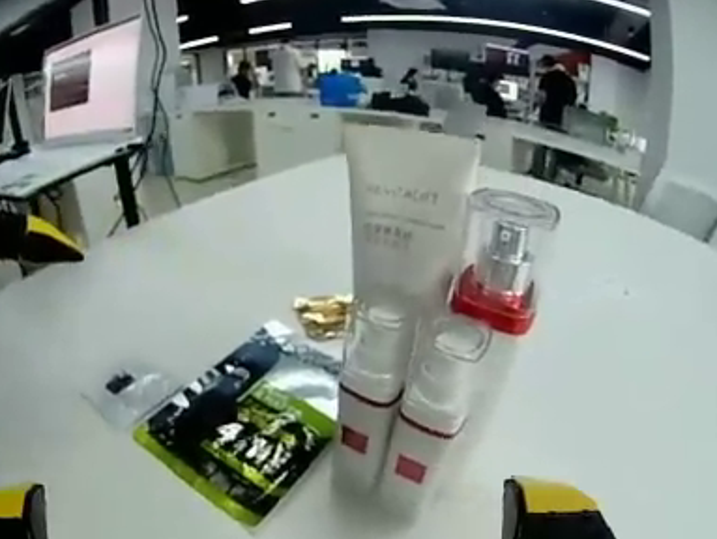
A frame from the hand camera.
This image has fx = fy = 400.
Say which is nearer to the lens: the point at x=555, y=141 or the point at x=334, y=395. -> The point at x=334, y=395
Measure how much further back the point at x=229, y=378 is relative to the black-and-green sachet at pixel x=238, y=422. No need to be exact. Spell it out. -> Four centimetres
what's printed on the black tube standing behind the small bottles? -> The tube is white, not black, and its print is too blurry to read reliably.
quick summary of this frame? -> A few cosmetic-style containers and some small packets sit on a table in an open office, with gripper fingers at the frame edges.
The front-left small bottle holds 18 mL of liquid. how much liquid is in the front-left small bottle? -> It holds 18 mL.
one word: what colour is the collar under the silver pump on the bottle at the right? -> Red
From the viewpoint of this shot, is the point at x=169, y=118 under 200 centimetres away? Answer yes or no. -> No
